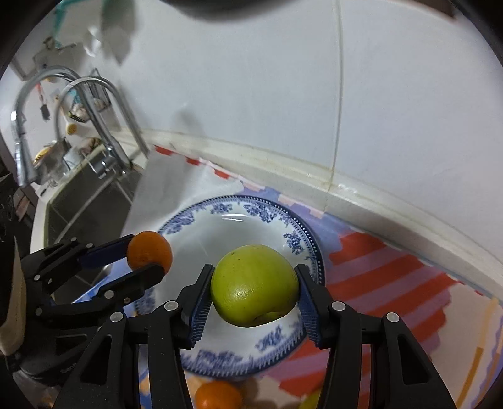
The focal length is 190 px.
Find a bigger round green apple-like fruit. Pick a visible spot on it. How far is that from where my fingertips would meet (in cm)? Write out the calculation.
Where the fingertips would meet: pixel (256, 269), depth ≈ 12.9 cm
Bigger round green apple-like fruit: pixel (254, 288), depth ≈ 8.5 cm
Ahead = object depth − fingertip depth = 8.5 − 12.9 = -4.4 cm
Right of the fingertips ≈ -0.1 cm
Down from the fingertips ≈ -0.4 cm
Total distance = √(ahead² + right² + down²) = √((-4.4)² + (-0.1)² + (-0.4)²) = 4.4 cm
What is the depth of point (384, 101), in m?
0.11
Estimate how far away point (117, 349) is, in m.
0.04
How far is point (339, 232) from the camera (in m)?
0.21
